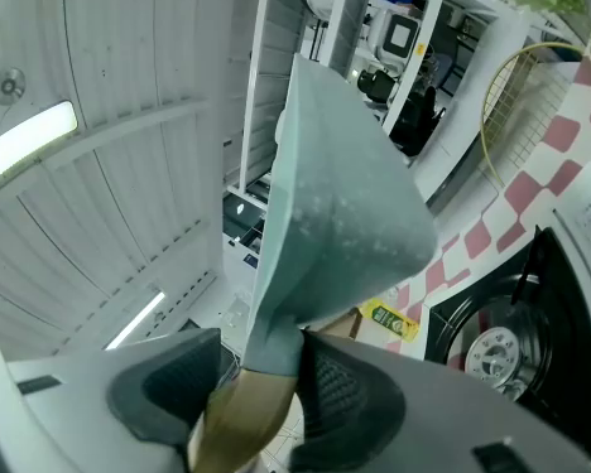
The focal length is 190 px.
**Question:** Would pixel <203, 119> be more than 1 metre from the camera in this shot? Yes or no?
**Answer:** yes

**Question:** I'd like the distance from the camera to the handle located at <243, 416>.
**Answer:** 0.06 metres

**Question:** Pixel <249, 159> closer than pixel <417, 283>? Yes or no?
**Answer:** no

